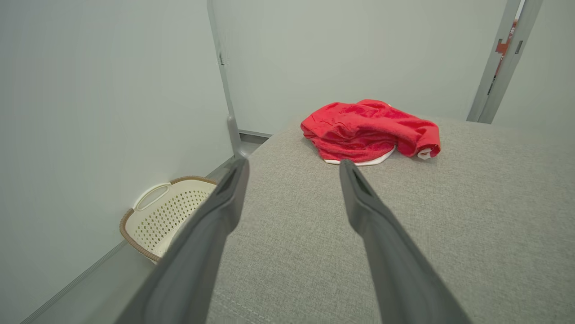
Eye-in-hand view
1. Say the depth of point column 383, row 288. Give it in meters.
Approximately 0.062 meters.
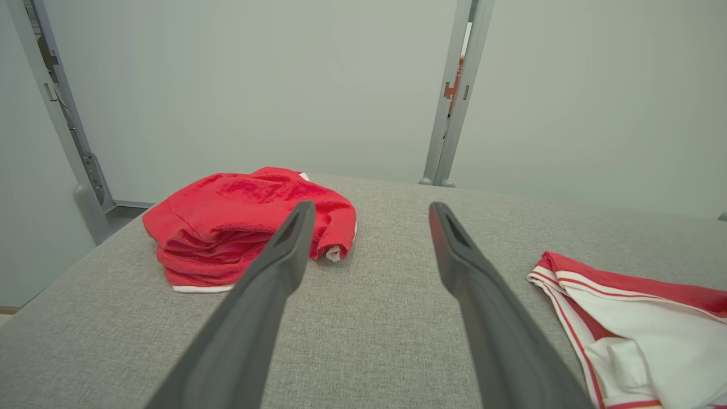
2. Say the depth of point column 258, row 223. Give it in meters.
Approximately 0.243 meters.
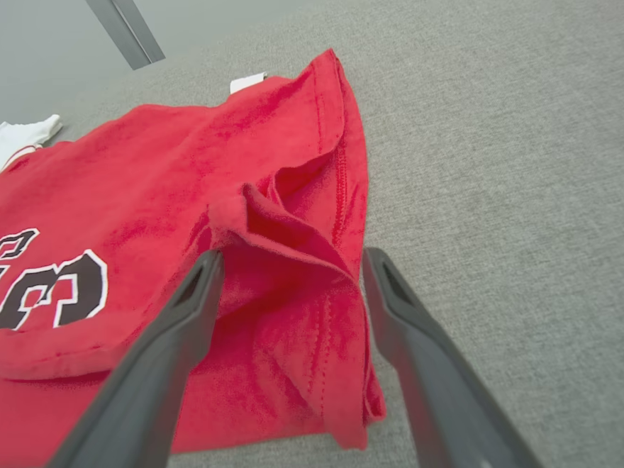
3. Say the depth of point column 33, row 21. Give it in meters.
Approximately 0.572 meters.
